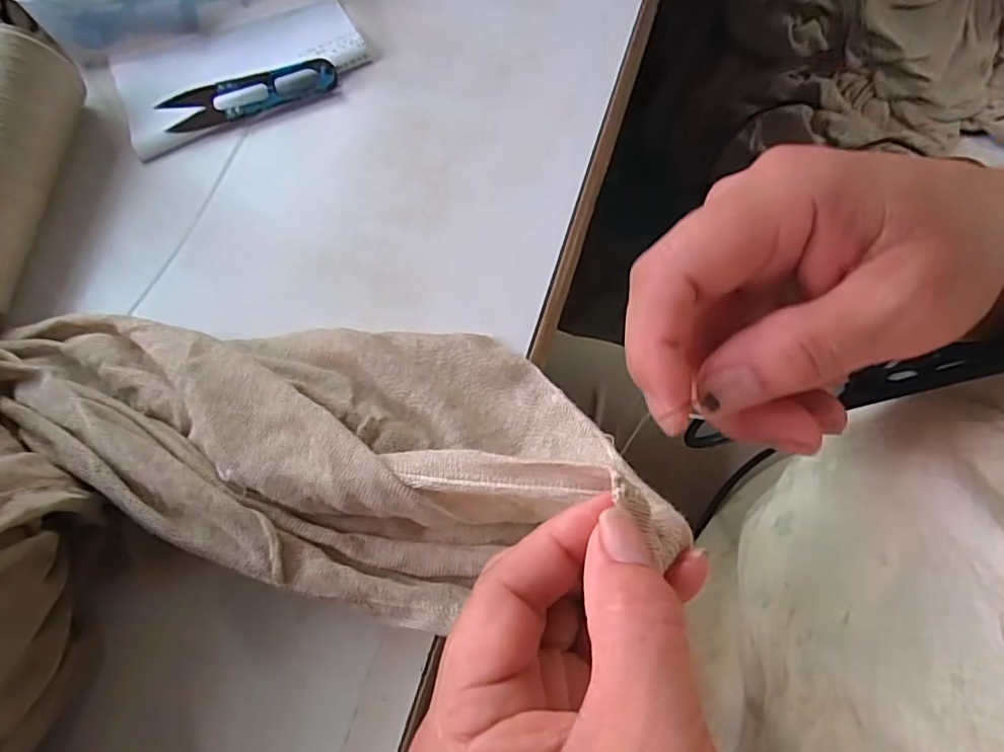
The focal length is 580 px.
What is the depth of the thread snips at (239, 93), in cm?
34.5
